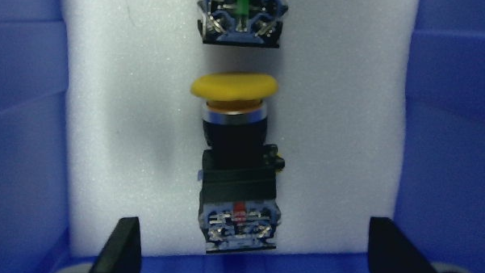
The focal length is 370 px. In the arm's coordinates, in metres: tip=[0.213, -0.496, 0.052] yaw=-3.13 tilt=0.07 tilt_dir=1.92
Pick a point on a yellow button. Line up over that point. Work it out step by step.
Yellow button: pixel (222, 86)
Where the gripper would land: (255, 213)
Gap right in the image ≈ -0.014 m
Gap up in the image ≈ 0.058 m
Image right, in the arm's axes = (cos(yaw), sin(yaw)) = (cos(-3.13), sin(-3.13)) = (-1.000, -0.012)
Image up, in the arm's axes = (-sin(yaw), cos(yaw)) = (0.012, -1.000)
Move = gap right * image right + gap up * image up = -0.014 * (-1.000, -0.012) + 0.058 * (0.012, -1.000) = (0.015, -0.058) m
Goal = tip + move = (0.213, -0.496) + (0.015, -0.058) = (0.228, -0.554) m
Distance to move = sqrt(0.015^2 + (-0.058)^2) = 0.060 m
Lined up before the move (within 0.02 m)? 0.060 >= 0.02, so no
